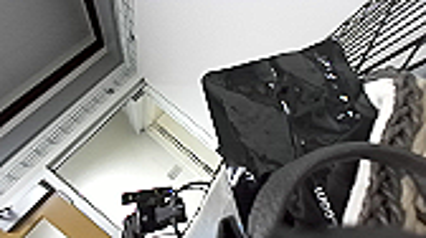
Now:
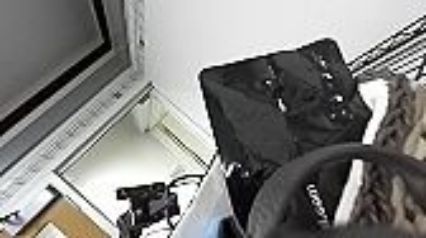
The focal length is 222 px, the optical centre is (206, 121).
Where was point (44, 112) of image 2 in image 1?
[39, 107]
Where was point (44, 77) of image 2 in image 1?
[36, 74]
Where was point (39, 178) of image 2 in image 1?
[33, 173]
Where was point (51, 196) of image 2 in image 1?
[45, 191]
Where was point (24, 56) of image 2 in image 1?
[16, 53]
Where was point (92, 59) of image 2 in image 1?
[84, 57]
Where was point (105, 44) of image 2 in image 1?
[97, 41]
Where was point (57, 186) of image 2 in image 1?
[49, 180]
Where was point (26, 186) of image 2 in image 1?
[19, 180]
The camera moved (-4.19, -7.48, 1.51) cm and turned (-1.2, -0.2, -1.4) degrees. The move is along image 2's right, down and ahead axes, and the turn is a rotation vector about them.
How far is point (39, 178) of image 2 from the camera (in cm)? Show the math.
In image 1: (33, 173)
Lens distortion: small
With the camera's turn undone = (33, 173) rotated by (1.2, 0.2, 1.4) degrees = (34, 164)
Parallax in y = 164 − 178 = -14 px
Pixels from centre = 164 − 121 = 43 px
Depth = (focal length × move down − pixels from centre × move ahead) / parallax = (222 × (-7.48) − 43 × 1.51) / (-14) = (-1660.56 − 64.93) / (-14) = -1725.49 / (-14) = 123.2 cm
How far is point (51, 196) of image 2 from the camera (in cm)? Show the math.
In image 1: (45, 191)
Lens distortion: small
With the camera's turn undone = (45, 191) rotated by (1.2, 0.2, 1.4) degrees = (46, 182)
Parallax in y = 182 − 196 = -14 px
Pixels from centre = 182 − 121 = 61 px
Depth = (focal length × move down − pixels from centre × move ahead) / parallax = (222 × (-7.48) − 61 × 1.51) / (-14) = (-1660.56 − 92.11) / (-14) = -1752.67 / (-14) = 125.2 cm
